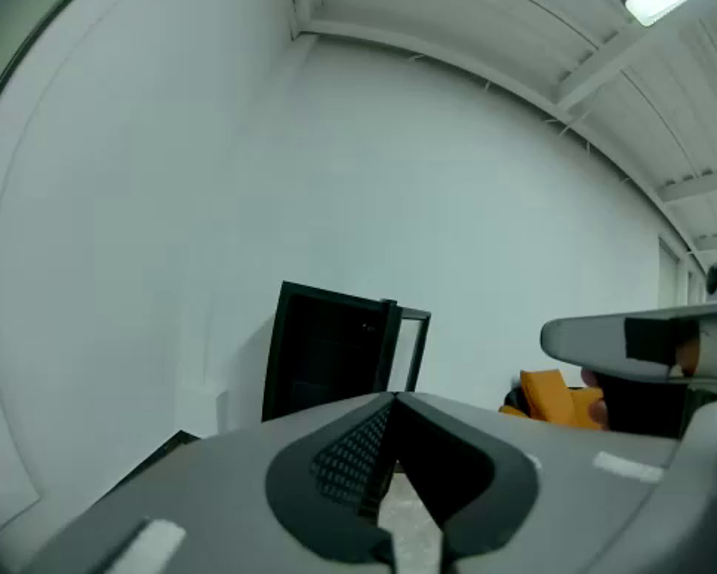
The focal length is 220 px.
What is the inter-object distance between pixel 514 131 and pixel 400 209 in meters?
1.155

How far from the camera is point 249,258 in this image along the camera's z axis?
1.108m

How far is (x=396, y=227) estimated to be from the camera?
1.134 m

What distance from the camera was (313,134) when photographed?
1.150m

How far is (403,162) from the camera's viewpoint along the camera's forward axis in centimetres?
115.3

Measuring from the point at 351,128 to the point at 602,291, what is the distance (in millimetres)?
2170

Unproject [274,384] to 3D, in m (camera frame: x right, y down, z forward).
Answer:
(-0.285, 0.321, 0.708)

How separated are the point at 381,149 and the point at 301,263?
2.543ft

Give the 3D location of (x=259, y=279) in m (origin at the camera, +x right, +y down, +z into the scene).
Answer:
(-0.493, -0.037, 1.106)

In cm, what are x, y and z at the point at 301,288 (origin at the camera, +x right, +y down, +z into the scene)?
(-18.5, 0.5, 73.1)

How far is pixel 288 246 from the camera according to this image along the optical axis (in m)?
1.118

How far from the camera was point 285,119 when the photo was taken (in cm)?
114.8

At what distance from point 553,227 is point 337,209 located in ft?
4.693

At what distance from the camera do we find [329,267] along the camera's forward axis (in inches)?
44.13

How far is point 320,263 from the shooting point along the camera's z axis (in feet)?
3.674

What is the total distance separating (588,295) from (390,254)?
60.44 inches

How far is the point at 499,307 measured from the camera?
1116 mm

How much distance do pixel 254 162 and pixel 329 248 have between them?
2.172 feet
